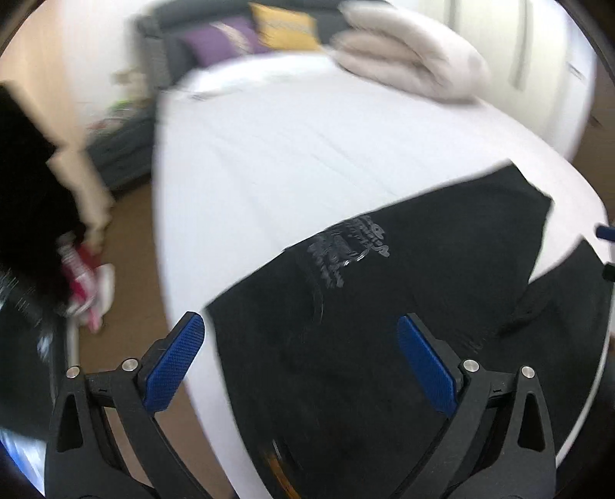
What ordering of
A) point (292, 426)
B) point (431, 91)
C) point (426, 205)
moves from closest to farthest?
point (292, 426)
point (426, 205)
point (431, 91)

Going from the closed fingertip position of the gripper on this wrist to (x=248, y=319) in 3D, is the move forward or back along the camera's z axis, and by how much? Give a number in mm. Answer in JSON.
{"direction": "forward", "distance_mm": 67}

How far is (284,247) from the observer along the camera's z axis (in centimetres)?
27.6

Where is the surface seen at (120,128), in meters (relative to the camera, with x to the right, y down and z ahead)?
(-0.890, -0.591, 0.793)

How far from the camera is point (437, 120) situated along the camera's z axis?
51.4 centimetres

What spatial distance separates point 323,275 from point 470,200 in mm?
272

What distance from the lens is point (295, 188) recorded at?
0.341 m

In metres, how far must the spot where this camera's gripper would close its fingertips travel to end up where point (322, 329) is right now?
0.072

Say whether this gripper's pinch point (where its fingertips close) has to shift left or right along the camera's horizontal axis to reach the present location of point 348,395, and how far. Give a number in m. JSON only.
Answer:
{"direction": "right", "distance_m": 0.035}

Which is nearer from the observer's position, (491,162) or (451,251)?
(451,251)

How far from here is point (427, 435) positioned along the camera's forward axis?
0.418 feet

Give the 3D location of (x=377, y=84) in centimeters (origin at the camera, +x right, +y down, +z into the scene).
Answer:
(28.1, -62.9, 71.5)

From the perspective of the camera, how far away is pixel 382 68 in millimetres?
691

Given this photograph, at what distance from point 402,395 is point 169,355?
17.3 centimetres

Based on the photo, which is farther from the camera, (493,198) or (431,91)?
(431,91)

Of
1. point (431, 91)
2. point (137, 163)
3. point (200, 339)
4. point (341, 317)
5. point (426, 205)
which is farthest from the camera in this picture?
point (137, 163)

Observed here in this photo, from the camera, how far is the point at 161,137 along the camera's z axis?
519mm

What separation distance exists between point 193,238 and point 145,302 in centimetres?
66.2

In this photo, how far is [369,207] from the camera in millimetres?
306

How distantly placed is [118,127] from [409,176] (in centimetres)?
125.3

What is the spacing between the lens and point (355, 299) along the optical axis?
210 mm

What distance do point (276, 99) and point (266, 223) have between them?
1.665 ft

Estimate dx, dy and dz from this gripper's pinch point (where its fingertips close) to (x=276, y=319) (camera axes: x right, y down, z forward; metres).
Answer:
(-0.022, 0.025, 0.068)

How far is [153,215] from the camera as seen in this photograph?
99.5 centimetres

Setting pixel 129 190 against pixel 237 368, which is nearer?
pixel 237 368

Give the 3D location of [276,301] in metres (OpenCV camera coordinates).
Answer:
(-0.024, 0.046, 0.209)

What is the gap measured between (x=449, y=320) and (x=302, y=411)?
0.515 ft
